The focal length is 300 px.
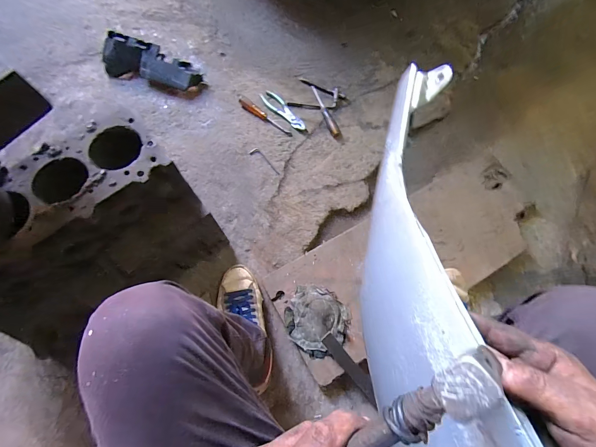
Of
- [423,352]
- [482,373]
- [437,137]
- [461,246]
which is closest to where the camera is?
[482,373]

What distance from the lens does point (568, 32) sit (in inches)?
51.50

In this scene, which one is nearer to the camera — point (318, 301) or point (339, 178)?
point (318, 301)

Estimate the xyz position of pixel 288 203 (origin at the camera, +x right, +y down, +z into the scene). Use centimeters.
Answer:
(-2.8, -5.7, 85.8)

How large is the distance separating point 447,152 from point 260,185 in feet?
2.016

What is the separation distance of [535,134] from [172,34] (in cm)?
133.1

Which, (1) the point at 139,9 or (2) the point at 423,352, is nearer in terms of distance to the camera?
(2) the point at 423,352

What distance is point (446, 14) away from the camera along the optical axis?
1.170m

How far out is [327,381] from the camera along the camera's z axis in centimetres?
66.2

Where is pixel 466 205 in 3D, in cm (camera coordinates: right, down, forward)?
(46.6, -4.9, 83.2)

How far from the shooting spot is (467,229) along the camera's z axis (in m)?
0.808

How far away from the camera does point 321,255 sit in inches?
30.12

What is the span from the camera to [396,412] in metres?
0.172

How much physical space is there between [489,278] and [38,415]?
111.6 cm

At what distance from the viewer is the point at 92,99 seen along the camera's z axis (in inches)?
38.60

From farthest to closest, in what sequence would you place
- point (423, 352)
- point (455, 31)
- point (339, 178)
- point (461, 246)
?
point (455, 31) → point (339, 178) → point (461, 246) → point (423, 352)

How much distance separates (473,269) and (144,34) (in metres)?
1.338

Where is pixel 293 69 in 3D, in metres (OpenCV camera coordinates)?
(-0.016, -0.554, 1.075)

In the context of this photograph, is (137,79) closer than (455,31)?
Yes

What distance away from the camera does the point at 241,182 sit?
0.870 meters

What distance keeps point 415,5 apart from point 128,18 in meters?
1.125

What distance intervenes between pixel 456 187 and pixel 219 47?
3.123ft

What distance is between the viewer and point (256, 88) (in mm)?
1018
